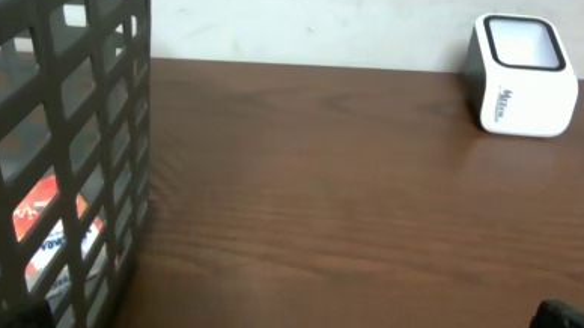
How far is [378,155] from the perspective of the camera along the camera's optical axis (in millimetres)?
449

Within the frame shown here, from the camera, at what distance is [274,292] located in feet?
1.018

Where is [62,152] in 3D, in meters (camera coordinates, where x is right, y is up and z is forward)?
(-0.084, 0.004, 0.178)

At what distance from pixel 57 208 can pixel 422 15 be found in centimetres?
51.0

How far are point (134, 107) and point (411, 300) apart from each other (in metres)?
0.205

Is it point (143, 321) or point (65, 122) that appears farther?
point (143, 321)

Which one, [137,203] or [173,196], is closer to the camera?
[137,203]

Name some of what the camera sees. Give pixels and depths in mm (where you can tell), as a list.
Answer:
- scanner (526, 75): 464 mm
- basket (112, 109)

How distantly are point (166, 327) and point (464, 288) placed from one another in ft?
0.623

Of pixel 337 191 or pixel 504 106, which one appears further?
pixel 504 106

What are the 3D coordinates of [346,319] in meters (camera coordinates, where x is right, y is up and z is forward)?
(0.033, -0.094, 0.296)

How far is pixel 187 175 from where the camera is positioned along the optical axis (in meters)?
0.410

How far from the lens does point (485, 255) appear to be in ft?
1.142

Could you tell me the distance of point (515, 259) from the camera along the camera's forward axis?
34.5cm

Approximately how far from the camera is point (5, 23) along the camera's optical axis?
128mm

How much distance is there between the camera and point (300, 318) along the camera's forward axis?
0.296m

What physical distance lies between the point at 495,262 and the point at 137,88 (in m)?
0.263

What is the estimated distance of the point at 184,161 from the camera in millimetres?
424
